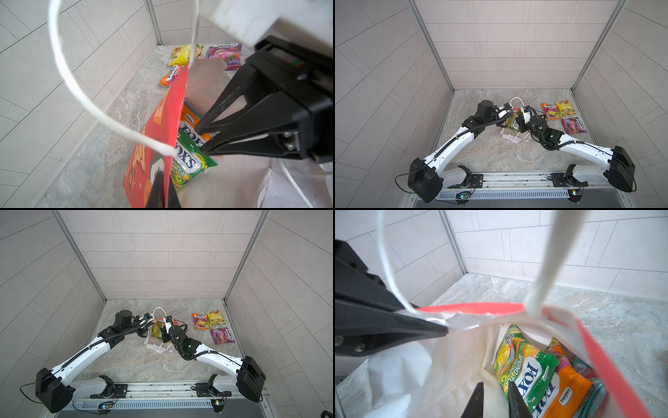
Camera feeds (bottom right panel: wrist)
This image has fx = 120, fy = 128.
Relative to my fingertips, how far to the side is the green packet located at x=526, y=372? The side offset from the fingertips to the green packet located at x=526, y=372 works out to 0.052m to the right.
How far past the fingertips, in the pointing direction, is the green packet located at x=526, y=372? The forward offset of the green packet located at x=526, y=372 from the gripper's fingertips along the approach axis is 0.075m.
